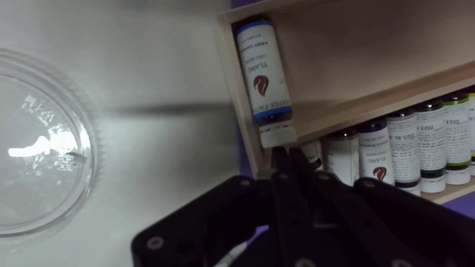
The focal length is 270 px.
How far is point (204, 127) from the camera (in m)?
0.197
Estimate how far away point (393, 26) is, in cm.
20.8
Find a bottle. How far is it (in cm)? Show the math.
Position in the image: (258, 49)
Endpoints: (251, 17), (279, 145)
Size in pixels = √((279 - 251)² + (145 - 17)²) = 131 px
True size ≈ 8.2 cm
Distance from the camera = focal length · true size / size in pixels = 270 · 8.2 / 131 = 16.9 cm
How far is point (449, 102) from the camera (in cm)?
21.2
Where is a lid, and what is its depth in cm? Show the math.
Position in the image: (46, 150)
Endpoints: (47, 64), (47, 229)
Size in pixels = 229 - 64 = 165 px
True size ≈ 11.2 cm
Distance from the camera = focal length · true size / size in pixels = 270 · 11.2 / 165 = 18.3 cm
